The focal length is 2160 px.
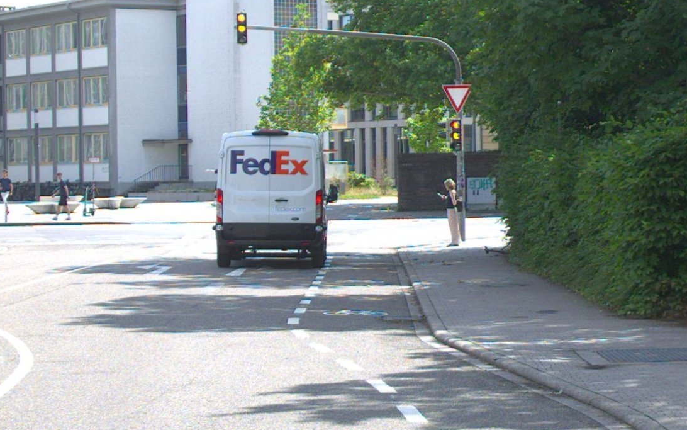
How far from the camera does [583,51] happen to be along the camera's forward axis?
29.8 meters

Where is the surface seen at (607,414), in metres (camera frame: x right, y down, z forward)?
(1.78, 1.34, 14.50)

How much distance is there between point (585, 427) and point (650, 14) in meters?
20.9

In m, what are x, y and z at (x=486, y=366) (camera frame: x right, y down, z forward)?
(1.22, 1.28, 18.29)

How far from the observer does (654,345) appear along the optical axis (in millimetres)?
19228

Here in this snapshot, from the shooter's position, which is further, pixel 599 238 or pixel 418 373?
pixel 599 238

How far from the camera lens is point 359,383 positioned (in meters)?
16.8

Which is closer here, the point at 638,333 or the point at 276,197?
the point at 638,333

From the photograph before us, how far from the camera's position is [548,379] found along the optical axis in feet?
54.7

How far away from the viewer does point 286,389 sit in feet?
53.0

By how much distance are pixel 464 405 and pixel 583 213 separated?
1664cm

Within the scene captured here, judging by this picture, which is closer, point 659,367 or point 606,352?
point 659,367

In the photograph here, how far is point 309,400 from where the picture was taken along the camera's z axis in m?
15.4

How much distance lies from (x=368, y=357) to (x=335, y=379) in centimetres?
244

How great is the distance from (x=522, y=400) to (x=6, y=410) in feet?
11.9

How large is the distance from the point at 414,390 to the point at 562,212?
18444 mm

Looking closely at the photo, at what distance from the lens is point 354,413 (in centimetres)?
1446

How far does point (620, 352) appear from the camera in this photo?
18834 mm

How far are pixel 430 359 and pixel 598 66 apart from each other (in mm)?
10812

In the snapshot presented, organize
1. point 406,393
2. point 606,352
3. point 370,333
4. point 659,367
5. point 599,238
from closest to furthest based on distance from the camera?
point 406,393, point 659,367, point 606,352, point 370,333, point 599,238

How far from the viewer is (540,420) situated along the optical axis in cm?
1404

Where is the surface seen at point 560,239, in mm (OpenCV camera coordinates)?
(3464, 391, 34253)

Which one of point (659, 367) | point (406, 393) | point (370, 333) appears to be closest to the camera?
point (406, 393)
